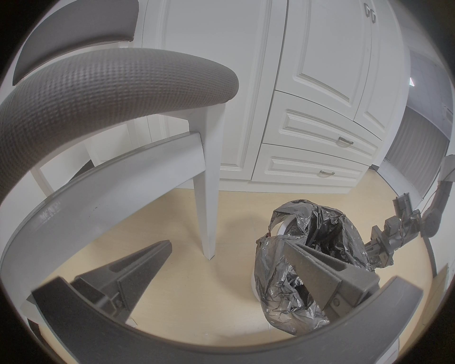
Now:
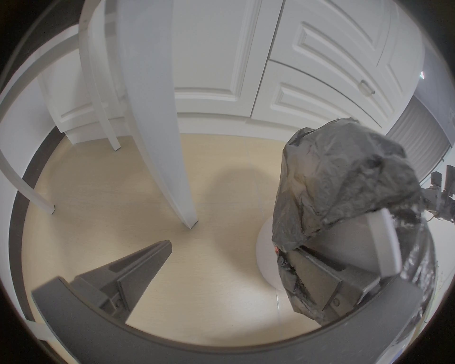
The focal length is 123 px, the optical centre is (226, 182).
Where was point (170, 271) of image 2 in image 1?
[195, 286]
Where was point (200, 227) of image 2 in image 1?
[216, 258]
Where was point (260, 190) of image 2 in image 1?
[256, 234]
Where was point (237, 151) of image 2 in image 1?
[241, 204]
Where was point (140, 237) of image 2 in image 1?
[175, 263]
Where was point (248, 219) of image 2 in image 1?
[247, 254]
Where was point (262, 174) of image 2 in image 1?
[259, 221]
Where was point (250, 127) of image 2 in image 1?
[251, 185]
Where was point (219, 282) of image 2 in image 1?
[227, 294]
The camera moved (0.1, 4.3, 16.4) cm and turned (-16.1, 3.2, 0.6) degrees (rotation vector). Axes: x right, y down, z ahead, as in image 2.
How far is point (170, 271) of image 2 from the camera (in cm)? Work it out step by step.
Same point in image 1: (195, 286)
Lens distortion: too large to triangulate
Depth ≈ 18.9 cm
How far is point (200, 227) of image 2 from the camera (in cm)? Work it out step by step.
Same point in image 1: (216, 258)
Lens distortion: too large to triangulate
Depth ≈ 24.5 cm
